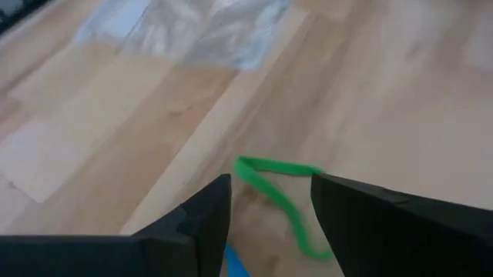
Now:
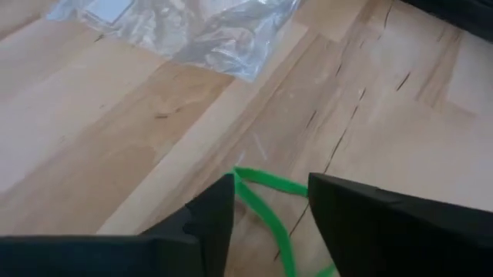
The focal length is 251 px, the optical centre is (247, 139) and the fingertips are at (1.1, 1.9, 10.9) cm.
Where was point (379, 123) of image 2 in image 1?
[387, 92]
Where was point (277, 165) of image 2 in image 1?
[286, 148]
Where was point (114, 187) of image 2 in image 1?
[139, 180]
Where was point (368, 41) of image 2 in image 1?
[373, 16]
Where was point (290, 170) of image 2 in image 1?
[299, 151]
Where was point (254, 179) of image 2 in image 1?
[261, 168]
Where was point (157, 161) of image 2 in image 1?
[175, 154]
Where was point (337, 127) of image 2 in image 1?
[343, 102]
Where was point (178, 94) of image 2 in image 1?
[188, 92]
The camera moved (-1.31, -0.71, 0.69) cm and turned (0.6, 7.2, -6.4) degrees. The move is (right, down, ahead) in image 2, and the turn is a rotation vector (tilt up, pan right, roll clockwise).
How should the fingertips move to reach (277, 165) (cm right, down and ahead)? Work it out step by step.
Match in image 1: (286, 148)
Lens distortion: small
Corrected for the turn = (286, 148) rotated by (-0.6, -7.2, 6.4) degrees = (253, 153)
Shift in x = 253 - 277 = -24 px
Pixels from centre = 253 - 247 = 6 px
Depth = (focal length * move right - pixels from centre * move ahead) / shift = (251 * (-1.31) - 6 * 0.69) / (-24) = (-328.81 - 4.14) / (-24) = -332.95 / (-24) = 13.9 cm
Right of the camera = (x - centre x) * depth / focal length = (277 - 247) * 13.9 / 251 = 1.7 cm
Down from the camera = (y - centre y) * depth / focal length = (165 - 139) * 13.9 / 251 = 1.4 cm
From the fingertips = (right, down, depth) - fingertips = (1.7, 1.4, 13.9) - (1.1, 1.9, 10.9) = (0.6, -0.5, 3.0) cm
Between the fingers? no
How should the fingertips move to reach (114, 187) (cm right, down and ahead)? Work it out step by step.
Match in image 1: (139, 180)
Lens distortion: small
Corrected for the turn = (139, 180) rotated by (-0.6, -7.2, 6.4) degrees = (95, 171)
Shift in x = 95 - 114 = -19 px
Pixels from centre = 95 - 247 = -152 px
Depth = (focal length * move right - pixels from centre * move ahead) / shift = (251 * (-1.31) - (-152) * 0.69) / (-19) = (-328.81 - (-104.88)) / (-19) = -223.93 / (-19) = 11.8 cm
Right of the camera = (x - centre x) * depth / focal length = (114 - 247) * 11.8 / 251 = -6.3 cm
Down from the camera = (y - centre y) * depth / focal length = (187 - 139) * 11.8 / 251 = 2.3 cm
From the fingertips = (right, down, depth) - fingertips = (-6.3, 2.3, 11.8) - (1.1, 1.9, 10.9) = (-7.4, 0.4, 0.9) cm
Between the fingers? no
